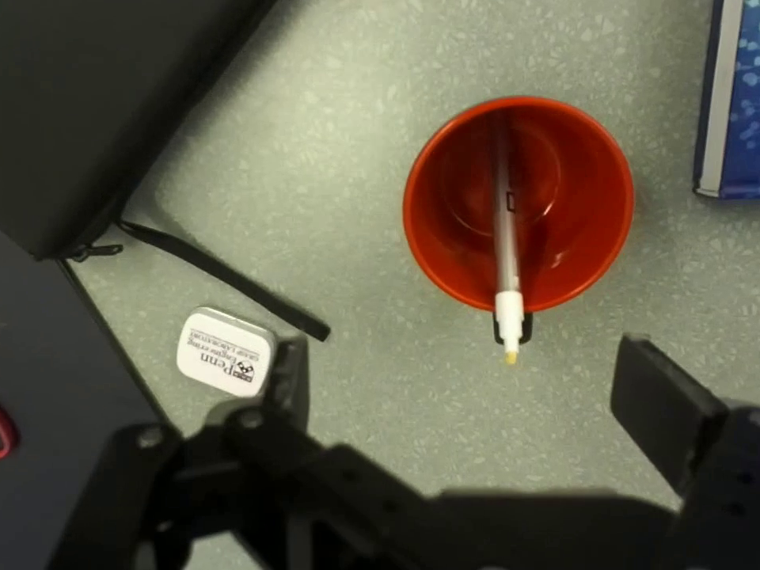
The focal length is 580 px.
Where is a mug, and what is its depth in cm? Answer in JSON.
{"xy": [582, 191], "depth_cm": 26.9}
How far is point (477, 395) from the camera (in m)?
0.35
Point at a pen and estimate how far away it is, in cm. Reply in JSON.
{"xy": [507, 245], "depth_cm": 24.8}
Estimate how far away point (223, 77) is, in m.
0.32
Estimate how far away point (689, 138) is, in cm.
28.7
